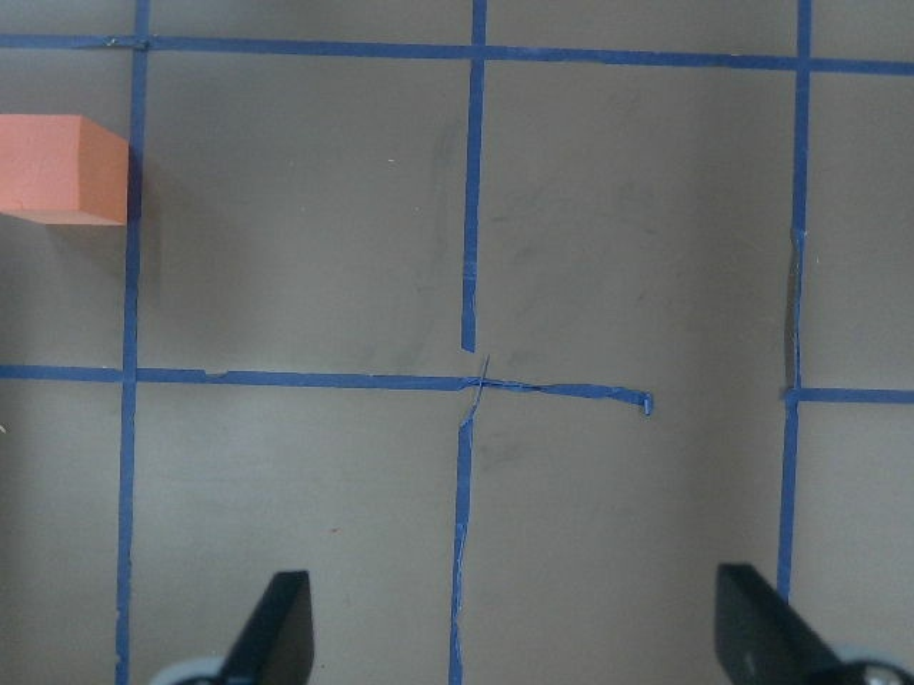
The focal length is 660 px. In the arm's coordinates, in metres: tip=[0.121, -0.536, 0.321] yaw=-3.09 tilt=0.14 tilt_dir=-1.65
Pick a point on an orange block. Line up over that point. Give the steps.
Orange block: at (62, 163)
Where the gripper would land: (472, 441)
Offset right in the picture ≈ -0.259 m
Offset up in the picture ≈ 0.188 m
Picture right, in the arm's axes = (cos(yaw), sin(yaw)) = (cos(-3.09), sin(-3.09)) = (-0.999, -0.052)
Picture up, in the arm's axes = (-sin(yaw), cos(yaw)) = (0.052, -0.999)
Move = offset right × picture right + offset up × picture up = -0.259 × (-0.999, -0.052) + 0.188 × (0.052, -0.999) = (0.269, -0.174) m
New position = tip + move = (0.121, -0.536) + (0.269, -0.174) = (0.390, -0.710) m
Length of the move = √(0.269² + (-0.174)²) = 0.320 m
Already lined up (within 0.02 m)? 0.320 ≥ 0.02, so no
